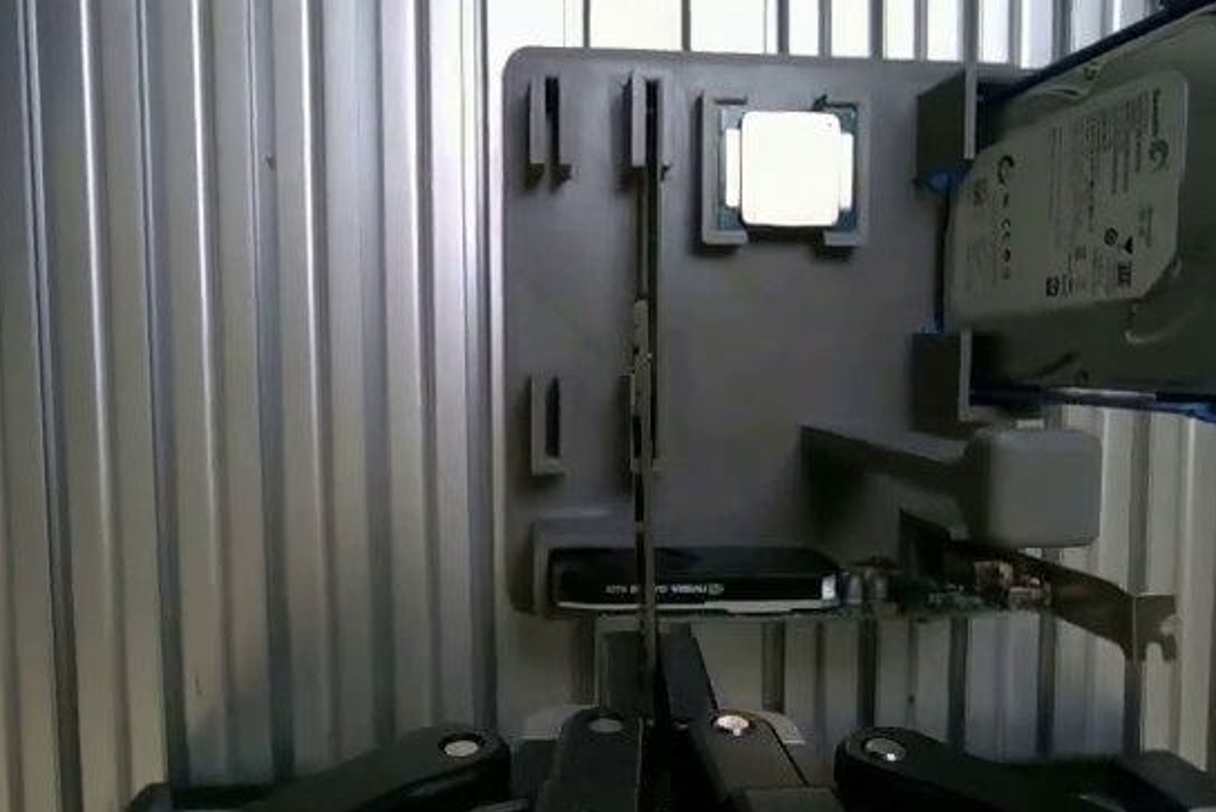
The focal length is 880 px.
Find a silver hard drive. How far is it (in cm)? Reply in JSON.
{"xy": [1118, 206], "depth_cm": 25.0}
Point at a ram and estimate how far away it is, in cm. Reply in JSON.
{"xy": [642, 338], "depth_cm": 33.2}
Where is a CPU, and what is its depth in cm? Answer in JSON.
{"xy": [792, 168], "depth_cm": 32.7}
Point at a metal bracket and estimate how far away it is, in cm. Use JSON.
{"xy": [1103, 607], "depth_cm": 25.1}
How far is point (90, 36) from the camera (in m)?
0.323
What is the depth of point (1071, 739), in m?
0.379
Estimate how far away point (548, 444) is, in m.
0.332
